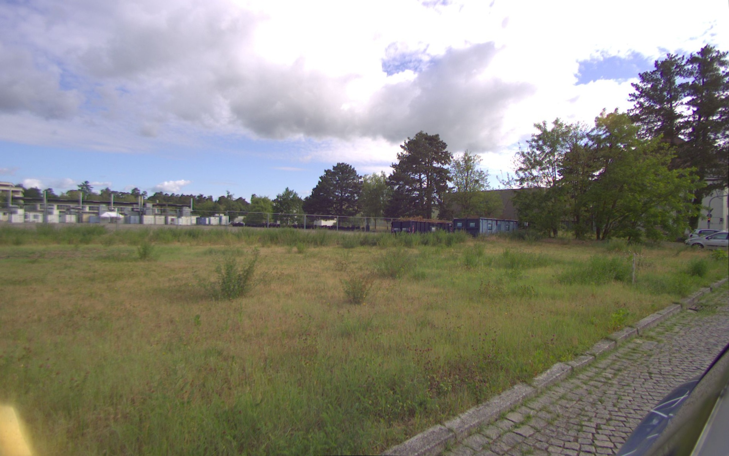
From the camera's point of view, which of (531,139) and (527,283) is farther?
(531,139)

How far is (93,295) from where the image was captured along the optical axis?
676 cm

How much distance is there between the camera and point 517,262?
11.8 meters

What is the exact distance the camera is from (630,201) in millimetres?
25847

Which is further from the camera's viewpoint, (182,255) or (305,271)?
(182,255)

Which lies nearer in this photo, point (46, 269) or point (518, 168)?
point (46, 269)

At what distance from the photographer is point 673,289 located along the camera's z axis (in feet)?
28.3

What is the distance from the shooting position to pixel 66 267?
10.1m

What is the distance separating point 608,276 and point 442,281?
157 inches

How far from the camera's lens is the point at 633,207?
26.5m

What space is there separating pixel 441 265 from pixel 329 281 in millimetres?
4468

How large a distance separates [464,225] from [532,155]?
1327 cm

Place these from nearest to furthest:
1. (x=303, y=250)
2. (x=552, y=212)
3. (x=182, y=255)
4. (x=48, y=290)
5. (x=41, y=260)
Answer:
(x=48, y=290) < (x=41, y=260) < (x=182, y=255) < (x=303, y=250) < (x=552, y=212)

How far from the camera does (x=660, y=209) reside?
30249 millimetres

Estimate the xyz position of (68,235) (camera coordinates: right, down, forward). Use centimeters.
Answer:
(-1434, 56, 1858)

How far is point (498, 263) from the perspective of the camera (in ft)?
42.0

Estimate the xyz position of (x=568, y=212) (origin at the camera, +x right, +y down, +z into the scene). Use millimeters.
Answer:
(16237, -807, 29338)

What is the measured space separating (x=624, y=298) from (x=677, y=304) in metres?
0.96

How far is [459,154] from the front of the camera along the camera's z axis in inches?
2595

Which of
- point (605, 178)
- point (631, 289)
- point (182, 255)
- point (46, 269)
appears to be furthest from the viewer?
point (605, 178)

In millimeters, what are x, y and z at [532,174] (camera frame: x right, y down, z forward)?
(15292, -4180, 33364)

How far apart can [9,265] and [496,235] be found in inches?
1024

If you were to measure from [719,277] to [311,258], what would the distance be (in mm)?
12882
